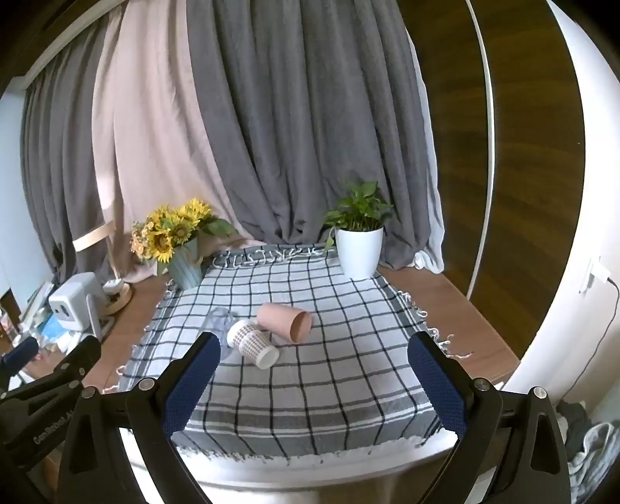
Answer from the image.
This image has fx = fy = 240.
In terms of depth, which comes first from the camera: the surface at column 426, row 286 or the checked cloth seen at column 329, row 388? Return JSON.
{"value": "checked cloth seen at column 329, row 388"}
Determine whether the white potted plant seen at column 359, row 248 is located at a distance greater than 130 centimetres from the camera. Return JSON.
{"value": false}
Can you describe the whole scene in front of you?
I see a wooden surface partly covered by a checked cloth with fringed edges, with a few cups lying near its middle. A vase of sunflowers stands on the left and a leafy potted plant stands toward the back right. Grey and pale pink curtains hang behind them, and there are dark wood panels on the right.
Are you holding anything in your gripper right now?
No, my gripper is open and empty.
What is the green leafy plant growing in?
A white pot
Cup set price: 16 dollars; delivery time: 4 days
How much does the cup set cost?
The cup set costs 16 dollars.
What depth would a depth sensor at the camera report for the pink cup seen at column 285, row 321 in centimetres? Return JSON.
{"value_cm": 46.7}
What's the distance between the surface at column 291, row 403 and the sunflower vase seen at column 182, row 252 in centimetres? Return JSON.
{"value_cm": 52.7}
